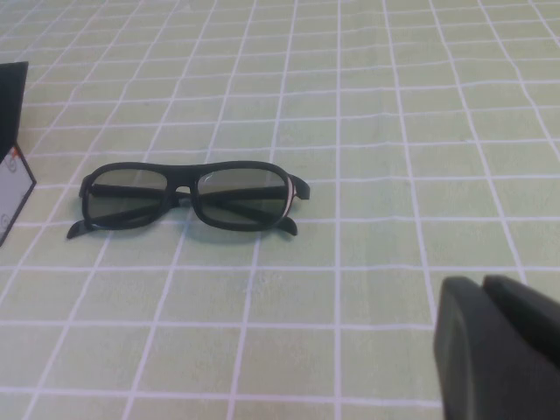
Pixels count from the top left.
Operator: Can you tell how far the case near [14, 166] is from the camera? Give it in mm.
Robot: About 374 mm from the camera.
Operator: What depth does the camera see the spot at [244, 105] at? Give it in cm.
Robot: I'd estimate 47.6 cm.
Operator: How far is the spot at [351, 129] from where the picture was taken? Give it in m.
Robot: The camera is 0.431 m from the spot at [351, 129].
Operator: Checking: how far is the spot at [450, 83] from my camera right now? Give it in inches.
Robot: 18.5 in.
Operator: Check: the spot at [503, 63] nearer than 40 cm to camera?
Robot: no
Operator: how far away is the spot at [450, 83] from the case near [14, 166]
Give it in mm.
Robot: ~359 mm
